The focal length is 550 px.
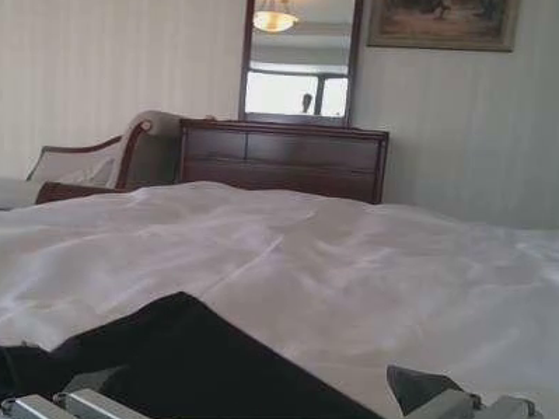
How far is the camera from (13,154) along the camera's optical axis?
150.03 inches

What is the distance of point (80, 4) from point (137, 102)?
0.756 metres

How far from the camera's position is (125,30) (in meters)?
3.595

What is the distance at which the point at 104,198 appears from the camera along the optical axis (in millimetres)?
1032

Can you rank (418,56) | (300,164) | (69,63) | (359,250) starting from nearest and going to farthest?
(359,250), (300,164), (418,56), (69,63)

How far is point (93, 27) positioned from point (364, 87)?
1822mm

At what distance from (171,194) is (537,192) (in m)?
2.659

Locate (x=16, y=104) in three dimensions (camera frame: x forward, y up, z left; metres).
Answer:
(3.773, 0.741, 1.852)

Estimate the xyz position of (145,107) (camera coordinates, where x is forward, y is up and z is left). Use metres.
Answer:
(3.615, 0.671, 0.889)

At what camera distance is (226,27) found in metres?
3.478

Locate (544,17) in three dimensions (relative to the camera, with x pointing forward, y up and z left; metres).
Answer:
(3.167, 1.032, -1.424)

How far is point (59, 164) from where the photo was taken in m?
3.584

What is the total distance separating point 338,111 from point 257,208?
2.384m

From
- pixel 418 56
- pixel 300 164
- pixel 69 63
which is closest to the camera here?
pixel 300 164

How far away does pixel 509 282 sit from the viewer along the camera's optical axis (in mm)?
661

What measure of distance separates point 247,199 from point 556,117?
2.533 meters

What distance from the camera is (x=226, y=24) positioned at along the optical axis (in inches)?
136.94

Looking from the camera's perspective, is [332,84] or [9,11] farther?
[9,11]

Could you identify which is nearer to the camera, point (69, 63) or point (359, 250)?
point (359, 250)

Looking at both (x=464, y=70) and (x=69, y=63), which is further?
(x=69, y=63)

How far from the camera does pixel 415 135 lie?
3.343 meters

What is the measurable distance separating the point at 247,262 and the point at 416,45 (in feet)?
9.771

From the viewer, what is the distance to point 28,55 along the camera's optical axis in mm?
3724
